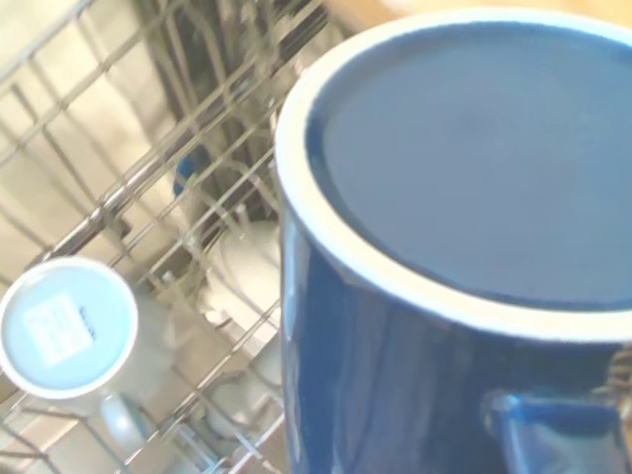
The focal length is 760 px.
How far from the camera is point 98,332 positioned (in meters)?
0.428

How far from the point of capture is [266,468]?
47.5 cm

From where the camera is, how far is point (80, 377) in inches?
16.52

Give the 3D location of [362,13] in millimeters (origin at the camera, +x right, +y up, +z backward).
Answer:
(15, 73, -250)

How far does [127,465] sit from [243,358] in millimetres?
97

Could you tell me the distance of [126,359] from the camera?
417 millimetres

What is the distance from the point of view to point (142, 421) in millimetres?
458

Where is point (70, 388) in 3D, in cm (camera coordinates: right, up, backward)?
(-13.4, -8.3, -41.7)

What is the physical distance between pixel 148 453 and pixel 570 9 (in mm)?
368

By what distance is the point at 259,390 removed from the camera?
0.486 metres

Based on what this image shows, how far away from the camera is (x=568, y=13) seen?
245 millimetres

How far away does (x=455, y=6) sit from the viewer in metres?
0.245
